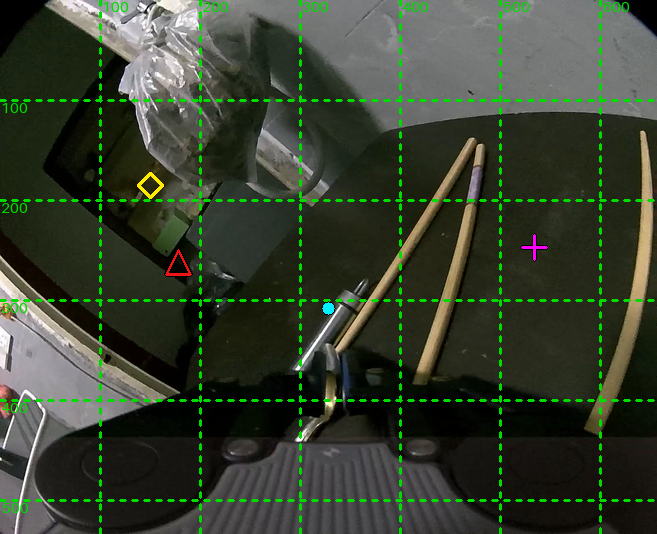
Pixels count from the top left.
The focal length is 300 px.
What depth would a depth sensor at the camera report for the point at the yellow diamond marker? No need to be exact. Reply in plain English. The distance from the camera to the point at the yellow diamond marker is 159cm.
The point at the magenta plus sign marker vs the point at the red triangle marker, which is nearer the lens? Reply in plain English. Comparing how far the point at the magenta plus sign marker and the point at the red triangle marker are from the camera, the nearer is the point at the magenta plus sign marker.
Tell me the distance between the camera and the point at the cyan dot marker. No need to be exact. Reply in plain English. The camera is separated from the point at the cyan dot marker by 24cm.
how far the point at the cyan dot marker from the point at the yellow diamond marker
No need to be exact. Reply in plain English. The distance separating the point at the cyan dot marker and the point at the yellow diamond marker is roughly 188cm.
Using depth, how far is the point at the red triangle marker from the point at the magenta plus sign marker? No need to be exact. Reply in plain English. The point at the magenta plus sign marker lies at a distance from the point at the red triangle marker of about 197cm.
